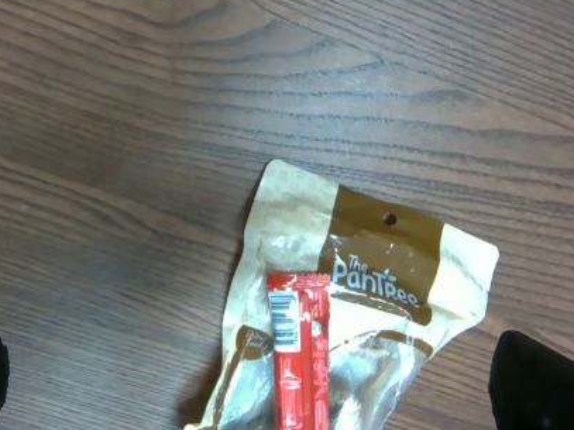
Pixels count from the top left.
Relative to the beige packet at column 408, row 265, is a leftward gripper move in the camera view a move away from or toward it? Away from.
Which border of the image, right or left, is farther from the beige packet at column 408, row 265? Left.
